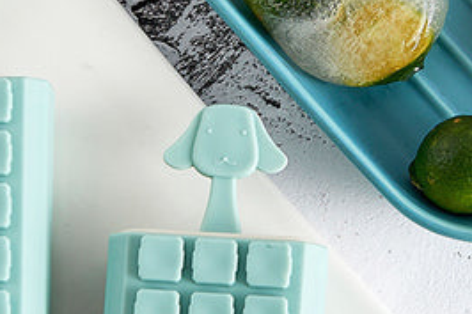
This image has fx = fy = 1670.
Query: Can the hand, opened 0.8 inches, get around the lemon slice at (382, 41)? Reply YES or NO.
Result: NO
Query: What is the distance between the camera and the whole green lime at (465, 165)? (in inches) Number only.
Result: 20.9
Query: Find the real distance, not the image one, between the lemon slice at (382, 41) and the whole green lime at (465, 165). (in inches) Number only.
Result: 2.0
